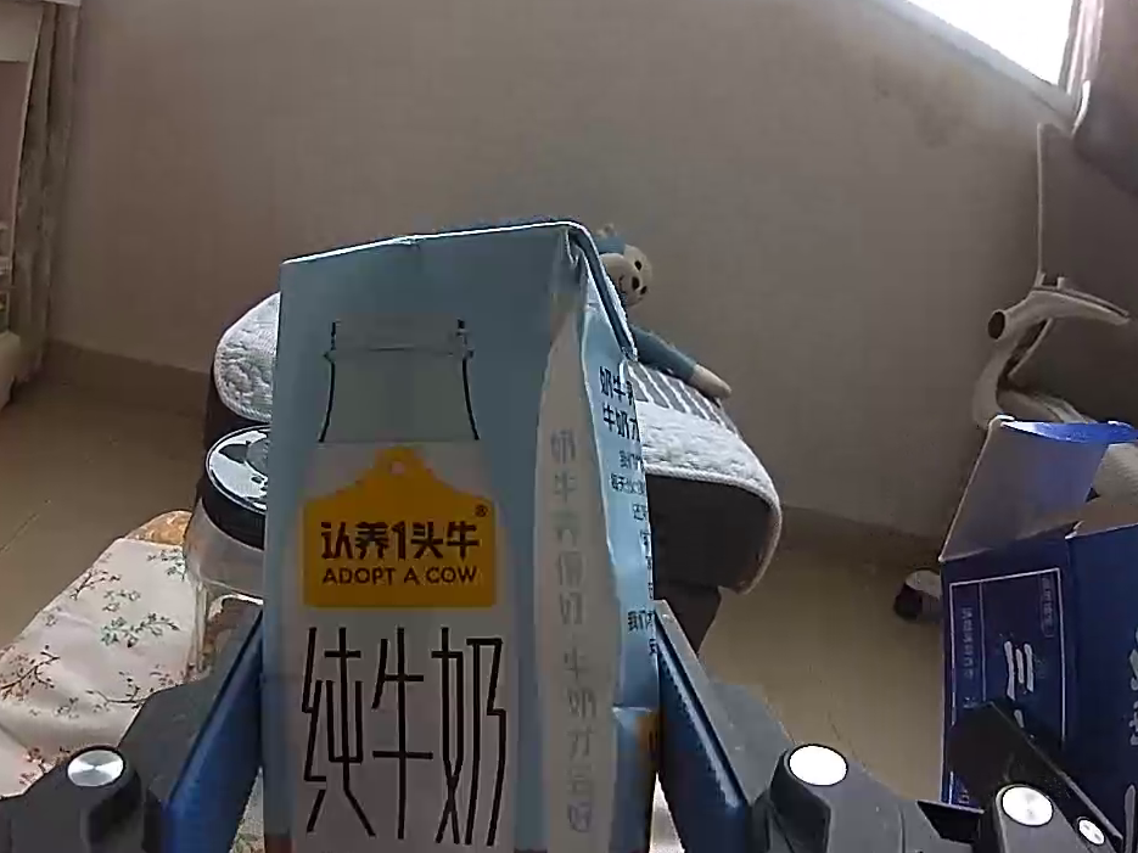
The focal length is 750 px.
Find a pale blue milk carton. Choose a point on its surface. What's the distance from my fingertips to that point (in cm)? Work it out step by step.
Where the fingertips would meet: pixel (456, 632), depth ≈ 13.1 cm
Pale blue milk carton: pixel (455, 562), depth ≈ 9.9 cm
Ahead = object depth - fingertip depth = 9.9 - 13.1 = -3.2 cm
Right of the fingertips ≈ 0.0 cm
Down from the fingertips ≈ -1.8 cm
Straight-line distance = √(ahead² + right² + down²) = √((-3.2)² + 0.0² + (-1.8)²) = 3.7 cm
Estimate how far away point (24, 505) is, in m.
0.958
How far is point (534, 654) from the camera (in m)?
0.094
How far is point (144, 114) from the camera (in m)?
1.125
